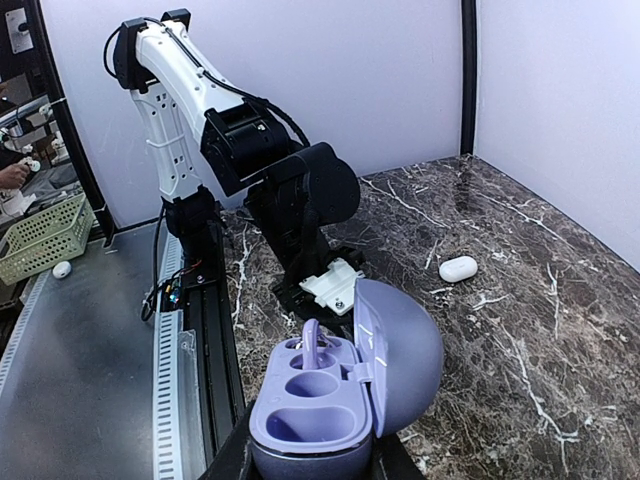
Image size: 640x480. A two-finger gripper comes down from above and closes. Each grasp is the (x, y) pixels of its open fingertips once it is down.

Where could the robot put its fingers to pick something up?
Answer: [[434, 271], [480, 272]]

